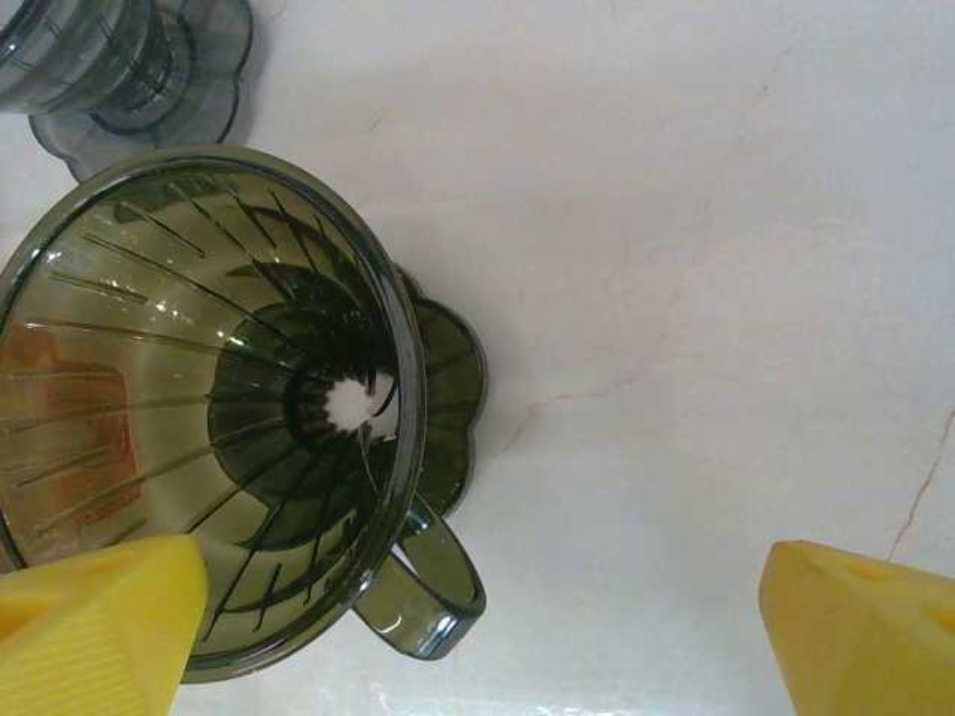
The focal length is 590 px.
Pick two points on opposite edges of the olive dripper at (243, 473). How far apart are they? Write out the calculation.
Actual span ≈ 10.1 cm
Opposite edges: (243, 148), (243, 673)
Span in the image = 673 − 148 = 525 px
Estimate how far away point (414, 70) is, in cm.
20.0
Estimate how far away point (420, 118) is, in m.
0.198
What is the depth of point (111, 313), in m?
0.141
